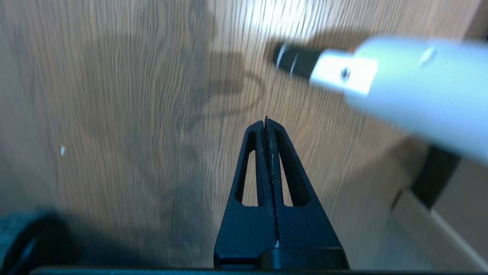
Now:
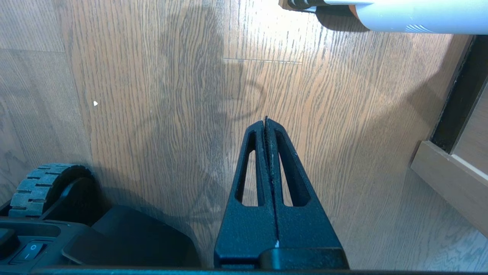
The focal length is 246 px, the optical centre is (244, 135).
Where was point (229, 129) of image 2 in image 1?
[208, 177]
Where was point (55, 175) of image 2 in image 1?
[16, 230]
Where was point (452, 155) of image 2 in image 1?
[431, 214]
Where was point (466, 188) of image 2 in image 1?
[444, 253]
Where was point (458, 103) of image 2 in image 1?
[439, 161]
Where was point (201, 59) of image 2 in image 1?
[178, 109]
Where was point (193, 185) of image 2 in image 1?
[170, 228]
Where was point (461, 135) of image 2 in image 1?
[441, 195]
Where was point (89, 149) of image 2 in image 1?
[57, 194]
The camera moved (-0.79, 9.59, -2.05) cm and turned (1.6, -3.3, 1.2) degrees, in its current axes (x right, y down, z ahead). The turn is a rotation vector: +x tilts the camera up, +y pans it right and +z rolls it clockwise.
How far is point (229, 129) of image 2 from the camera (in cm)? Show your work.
In image 1: (208, 177)
Lens distortion: small
Without the rotation = (208, 177) rotated by (-1.6, 3.3, -1.2) degrees = (223, 184)
Disparity in y = 184 - 129 = 55 px
Pixels from centre = 184 - 135 = 49 px
Depth = (focal length * move down - pixels from centre * move ahead) / disparity = (246 * 9.59 - 49 * (-2.05)) / 55 = (2359.14 - (-100.45)) / 55 = 2459.59 / 55 = 44.7 cm
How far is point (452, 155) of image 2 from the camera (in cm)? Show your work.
In image 1: (431, 214)
Lens distortion: small
Without the rotation = (431, 214) rotated by (-1.6, 3.3, -1.2) degrees = (458, 221)
Disparity in y = 221 - 155 = 66 px
Pixels from centre = 221 - 135 = 86 px
Depth = (focal length * move down - pixels from centre * move ahead) / disparity = (246 * 9.59 - 86 * (-2.05)) / 66 = (2359.14 - (-176.3)) / 66 = 2535.44 / 66 = 38.4 cm
